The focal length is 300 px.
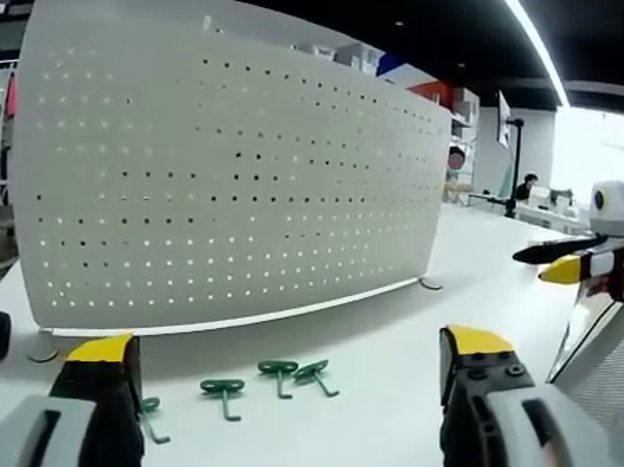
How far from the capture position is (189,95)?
0.27 meters

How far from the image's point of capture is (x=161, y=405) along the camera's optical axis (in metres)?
0.23

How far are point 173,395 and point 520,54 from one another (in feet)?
15.53

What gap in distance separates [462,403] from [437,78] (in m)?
5.21

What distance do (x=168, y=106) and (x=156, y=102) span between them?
0.049 ft

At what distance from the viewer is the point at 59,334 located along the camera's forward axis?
253 mm

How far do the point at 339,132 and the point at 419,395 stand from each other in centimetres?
35.4

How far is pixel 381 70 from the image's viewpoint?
352.2 cm

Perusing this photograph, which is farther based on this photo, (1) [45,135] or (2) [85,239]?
(2) [85,239]

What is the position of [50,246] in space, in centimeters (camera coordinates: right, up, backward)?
(-28.3, -2.5, -22.7)

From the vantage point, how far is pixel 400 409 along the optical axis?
0.875 ft

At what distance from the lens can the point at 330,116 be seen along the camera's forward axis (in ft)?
1.23

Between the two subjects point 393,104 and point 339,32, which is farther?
point 339,32

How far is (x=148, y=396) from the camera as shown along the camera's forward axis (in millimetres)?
228

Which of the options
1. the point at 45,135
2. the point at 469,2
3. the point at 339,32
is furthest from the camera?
the point at 339,32

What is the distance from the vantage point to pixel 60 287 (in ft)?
0.80

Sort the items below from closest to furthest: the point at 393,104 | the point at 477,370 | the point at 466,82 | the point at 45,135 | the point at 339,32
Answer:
the point at 477,370
the point at 45,135
the point at 393,104
the point at 339,32
the point at 466,82

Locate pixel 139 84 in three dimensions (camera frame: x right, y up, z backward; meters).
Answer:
(-0.176, 0.150, -0.235)

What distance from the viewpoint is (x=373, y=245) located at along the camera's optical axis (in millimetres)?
496

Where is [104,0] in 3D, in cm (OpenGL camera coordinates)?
(-184.2, 204.8, -149.8)

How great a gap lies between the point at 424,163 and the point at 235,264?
1.270ft

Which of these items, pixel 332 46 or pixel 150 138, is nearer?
pixel 150 138

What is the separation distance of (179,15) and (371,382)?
9.989 ft
